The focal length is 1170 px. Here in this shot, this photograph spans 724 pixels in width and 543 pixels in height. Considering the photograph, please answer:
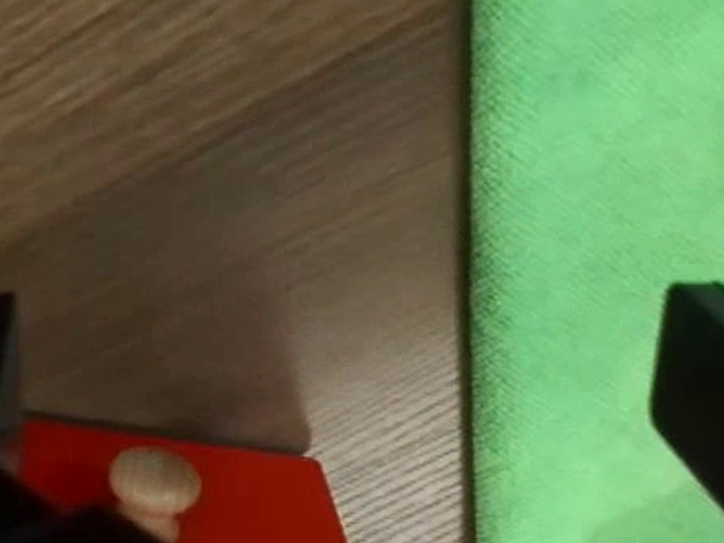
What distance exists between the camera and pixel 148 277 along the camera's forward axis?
329mm

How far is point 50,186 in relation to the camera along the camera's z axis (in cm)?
31.1

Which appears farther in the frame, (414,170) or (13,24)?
(414,170)

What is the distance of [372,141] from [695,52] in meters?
0.086

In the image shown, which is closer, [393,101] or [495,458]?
[393,101]

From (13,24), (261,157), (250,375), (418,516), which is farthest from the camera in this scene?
(418,516)

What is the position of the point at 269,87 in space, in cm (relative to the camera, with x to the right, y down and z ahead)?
(-2.4, -4.9, 31.0)

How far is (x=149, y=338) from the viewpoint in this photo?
0.339 metres

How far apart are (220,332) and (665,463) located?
5.61 inches

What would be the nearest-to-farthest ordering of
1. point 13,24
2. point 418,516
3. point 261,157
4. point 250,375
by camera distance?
1. point 13,24
2. point 261,157
3. point 250,375
4. point 418,516

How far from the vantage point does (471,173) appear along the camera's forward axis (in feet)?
1.087

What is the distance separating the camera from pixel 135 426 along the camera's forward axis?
1.154ft

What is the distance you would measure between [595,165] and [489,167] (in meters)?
0.030

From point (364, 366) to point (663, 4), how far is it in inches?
5.09

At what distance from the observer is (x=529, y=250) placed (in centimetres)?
33.3

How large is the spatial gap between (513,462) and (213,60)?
149 millimetres

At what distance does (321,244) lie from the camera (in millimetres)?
334

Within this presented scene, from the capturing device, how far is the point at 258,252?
0.331 metres

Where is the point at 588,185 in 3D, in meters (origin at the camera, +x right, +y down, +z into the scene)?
(0.059, -0.024, 0.332)

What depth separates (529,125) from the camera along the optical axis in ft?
1.046

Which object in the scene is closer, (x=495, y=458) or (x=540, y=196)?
(x=540, y=196)

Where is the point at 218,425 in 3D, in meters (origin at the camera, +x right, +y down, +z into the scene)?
(-0.044, 0.047, 0.357)

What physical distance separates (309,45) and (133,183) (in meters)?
0.060
